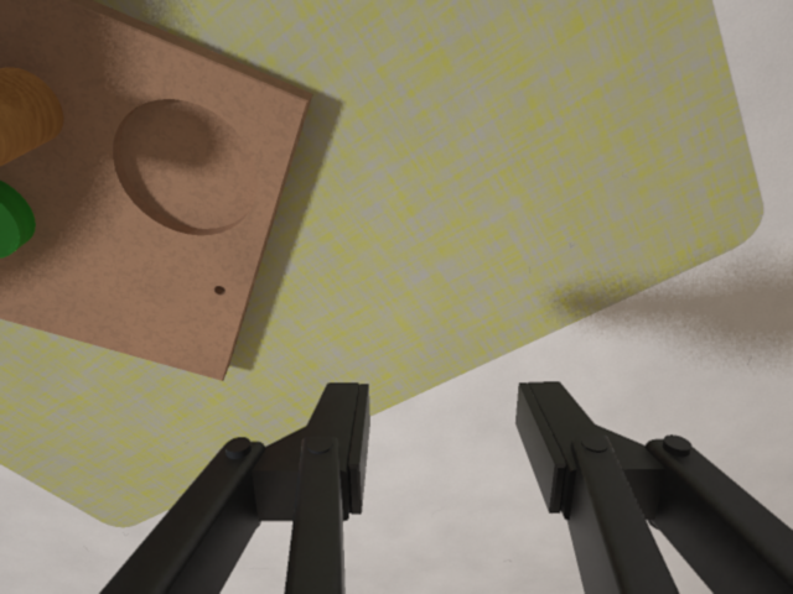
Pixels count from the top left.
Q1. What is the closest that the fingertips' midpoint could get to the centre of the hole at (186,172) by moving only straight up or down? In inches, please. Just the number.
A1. 3

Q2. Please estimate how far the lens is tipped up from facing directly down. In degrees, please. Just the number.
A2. 34

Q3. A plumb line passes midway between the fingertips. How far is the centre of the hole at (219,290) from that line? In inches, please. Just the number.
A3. 3

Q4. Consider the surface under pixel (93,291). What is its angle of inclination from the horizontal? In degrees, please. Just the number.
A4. 0

